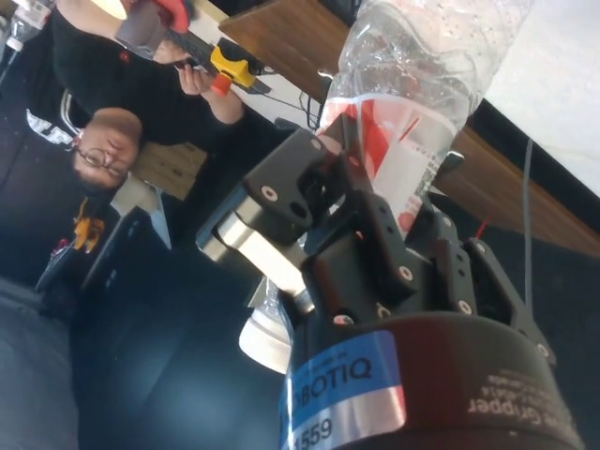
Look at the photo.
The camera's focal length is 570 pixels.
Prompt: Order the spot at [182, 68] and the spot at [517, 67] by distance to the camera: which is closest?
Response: The spot at [517, 67]

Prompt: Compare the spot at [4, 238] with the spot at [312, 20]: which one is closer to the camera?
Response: The spot at [312, 20]

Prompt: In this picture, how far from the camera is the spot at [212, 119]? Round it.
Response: Roughly 185 centimeters

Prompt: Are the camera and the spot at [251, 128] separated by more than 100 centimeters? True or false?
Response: True

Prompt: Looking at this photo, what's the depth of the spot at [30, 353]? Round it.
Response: Roughly 385 centimeters

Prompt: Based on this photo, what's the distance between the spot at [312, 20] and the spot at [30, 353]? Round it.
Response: Roughly 374 centimeters

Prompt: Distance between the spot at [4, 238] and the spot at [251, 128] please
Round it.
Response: Roughly 265 centimeters

